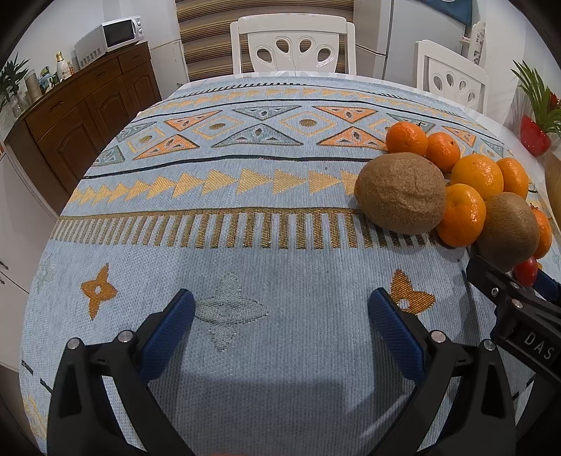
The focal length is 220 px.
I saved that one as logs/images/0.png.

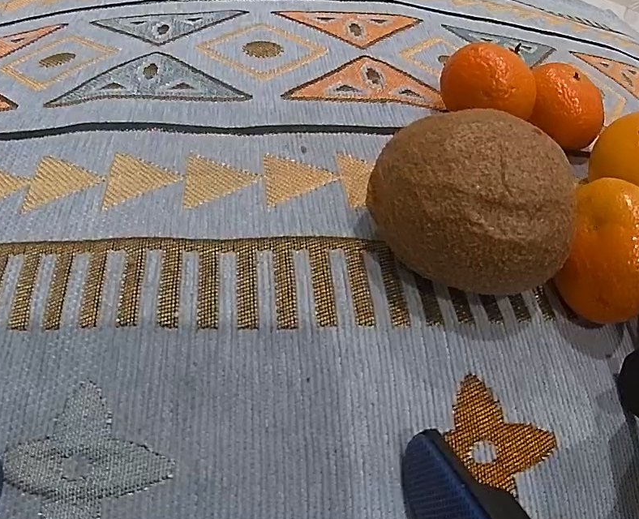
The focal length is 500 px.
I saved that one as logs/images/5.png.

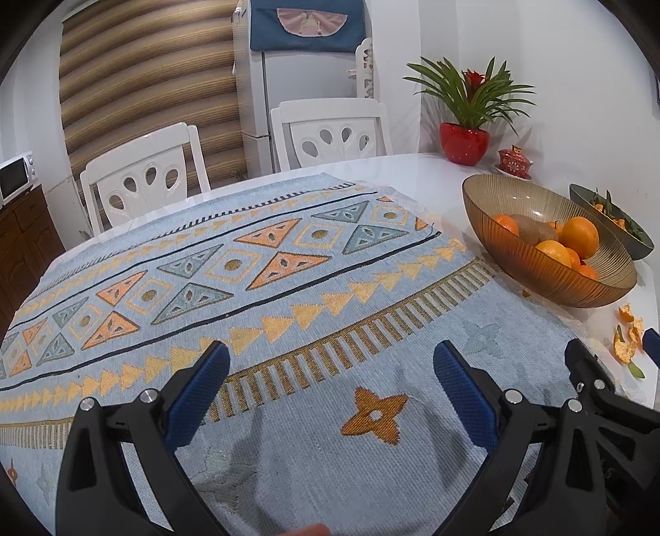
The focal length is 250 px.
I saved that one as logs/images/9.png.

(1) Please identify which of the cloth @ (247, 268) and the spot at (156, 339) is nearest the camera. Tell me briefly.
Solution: The spot at (156, 339) sits closer.
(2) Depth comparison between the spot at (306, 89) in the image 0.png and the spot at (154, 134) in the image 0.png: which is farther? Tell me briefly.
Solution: The spot at (306, 89) in the image 0.png lies farther out.
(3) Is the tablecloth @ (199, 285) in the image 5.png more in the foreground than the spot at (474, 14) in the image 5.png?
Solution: Yes
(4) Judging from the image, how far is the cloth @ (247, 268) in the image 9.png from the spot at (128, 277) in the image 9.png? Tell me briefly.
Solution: About 16.2 centimeters.
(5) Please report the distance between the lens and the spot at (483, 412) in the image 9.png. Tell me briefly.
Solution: It's roughly 6.2 centimeters from the lens.
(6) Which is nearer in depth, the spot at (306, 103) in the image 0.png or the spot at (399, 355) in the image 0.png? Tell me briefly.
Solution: The spot at (399, 355) in the image 0.png, it seems.
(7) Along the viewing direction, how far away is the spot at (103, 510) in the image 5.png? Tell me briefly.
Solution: I'd say 9.3 centimeters.
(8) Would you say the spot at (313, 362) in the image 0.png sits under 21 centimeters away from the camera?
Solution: Yes
